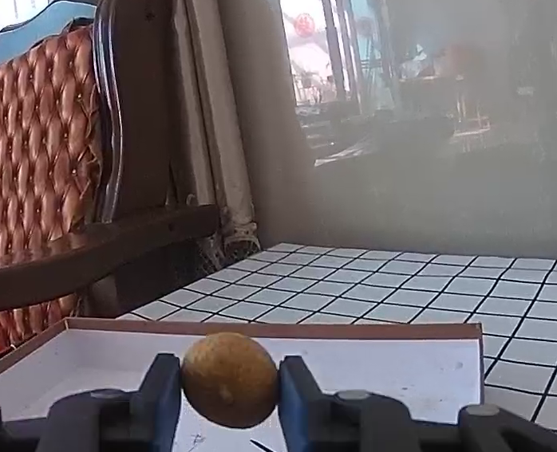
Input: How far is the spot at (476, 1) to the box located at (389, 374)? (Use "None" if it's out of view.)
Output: Best guess: 442 millimeters.
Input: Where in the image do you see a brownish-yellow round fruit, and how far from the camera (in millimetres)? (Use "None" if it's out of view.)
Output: (230, 380), 125 millimeters
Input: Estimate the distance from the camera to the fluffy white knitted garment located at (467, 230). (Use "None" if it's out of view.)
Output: None
